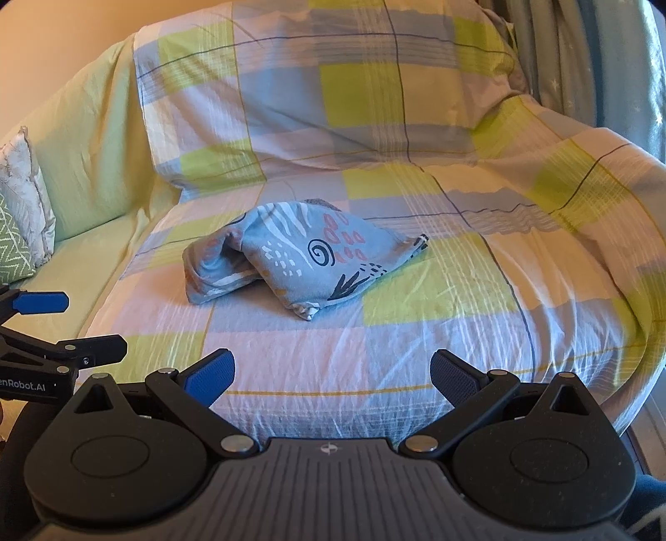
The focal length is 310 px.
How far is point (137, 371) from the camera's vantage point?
28.8cm

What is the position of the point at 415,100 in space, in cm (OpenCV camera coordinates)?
(18.0, -39.4, 56.7)

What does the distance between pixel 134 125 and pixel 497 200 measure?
764 mm

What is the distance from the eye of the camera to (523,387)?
79 mm

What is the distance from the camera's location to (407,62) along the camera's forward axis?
521mm

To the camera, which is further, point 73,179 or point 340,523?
point 73,179

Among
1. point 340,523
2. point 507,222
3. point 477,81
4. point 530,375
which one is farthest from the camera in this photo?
point 477,81

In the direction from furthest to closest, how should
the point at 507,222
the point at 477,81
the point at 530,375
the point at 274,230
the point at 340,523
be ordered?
the point at 477,81, the point at 507,222, the point at 274,230, the point at 530,375, the point at 340,523

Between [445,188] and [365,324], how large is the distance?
0.34 metres

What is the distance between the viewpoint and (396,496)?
0.04 metres

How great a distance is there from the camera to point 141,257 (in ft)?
1.57

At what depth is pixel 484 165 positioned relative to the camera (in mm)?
559

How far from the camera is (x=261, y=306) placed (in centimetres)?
33.4

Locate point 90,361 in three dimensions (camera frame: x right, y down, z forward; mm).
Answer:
(-140, 45, 137)

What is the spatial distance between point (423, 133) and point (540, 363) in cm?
54.9

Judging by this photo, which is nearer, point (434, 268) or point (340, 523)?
point (340, 523)

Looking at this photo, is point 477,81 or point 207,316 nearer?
point 207,316

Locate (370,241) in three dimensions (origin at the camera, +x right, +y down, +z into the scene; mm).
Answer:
(47, -51, 370)

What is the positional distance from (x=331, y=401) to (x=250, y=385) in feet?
0.25

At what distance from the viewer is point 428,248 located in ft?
1.24

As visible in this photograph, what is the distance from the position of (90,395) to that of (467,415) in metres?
0.10

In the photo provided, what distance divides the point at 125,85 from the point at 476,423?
792 millimetres

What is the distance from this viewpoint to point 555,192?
407mm
